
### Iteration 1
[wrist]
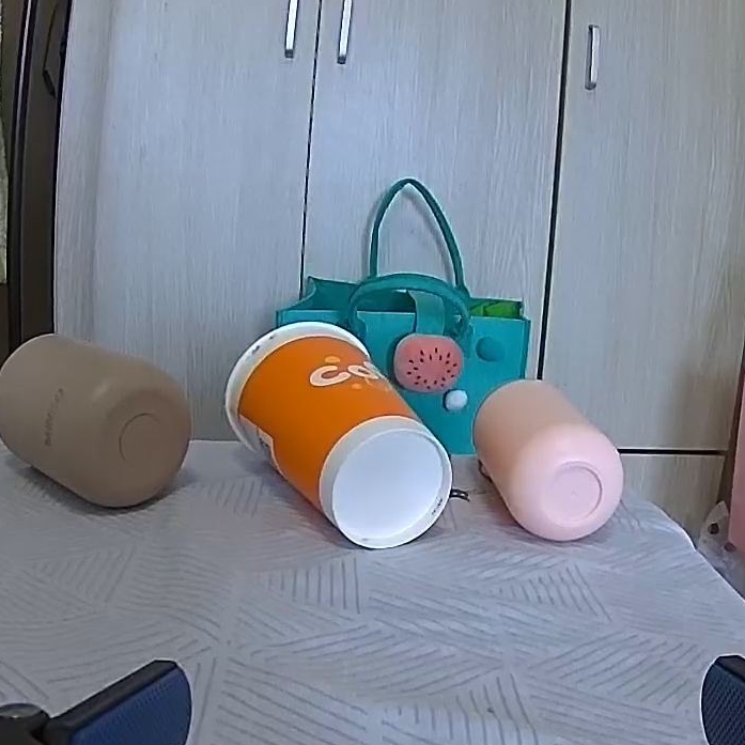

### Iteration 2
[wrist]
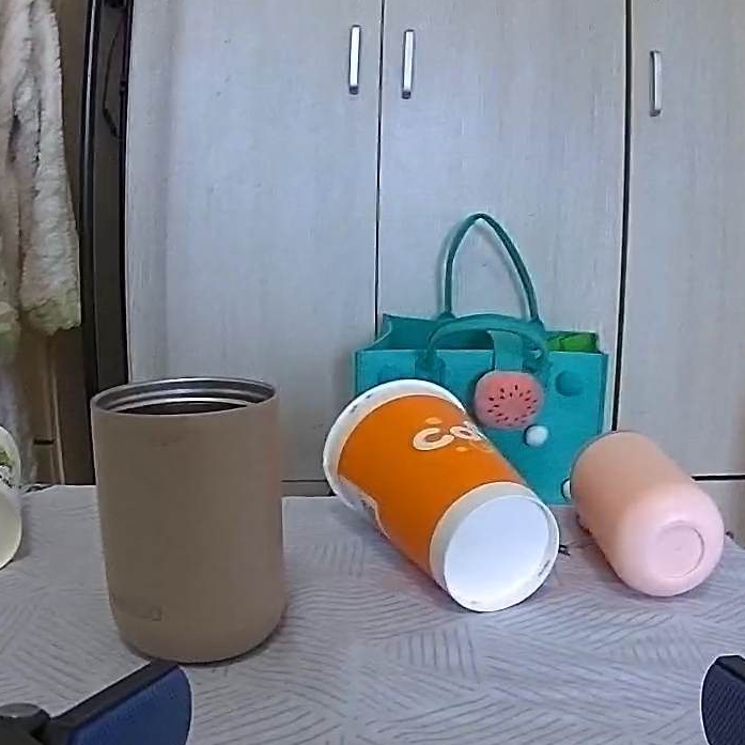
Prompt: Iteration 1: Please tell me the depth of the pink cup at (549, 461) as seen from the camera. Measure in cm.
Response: 36.4 cm

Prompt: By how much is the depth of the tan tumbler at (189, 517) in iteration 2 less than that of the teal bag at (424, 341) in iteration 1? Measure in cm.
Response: 60.9 cm

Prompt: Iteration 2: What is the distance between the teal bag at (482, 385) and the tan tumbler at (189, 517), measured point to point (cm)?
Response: 64.1 cm

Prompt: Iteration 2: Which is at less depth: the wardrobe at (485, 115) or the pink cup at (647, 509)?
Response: The pink cup

